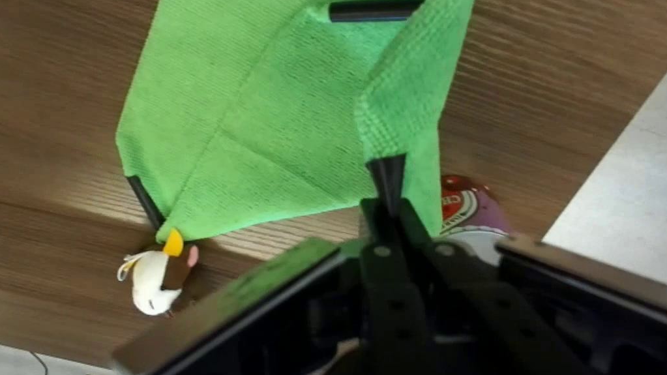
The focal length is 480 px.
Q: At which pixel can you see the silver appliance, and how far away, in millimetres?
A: This photo doesn't show any silver appliance.
Q: What depth does the camera see the small toy at? Tell me briefly.
A: Somewhere near 313 millimeters.
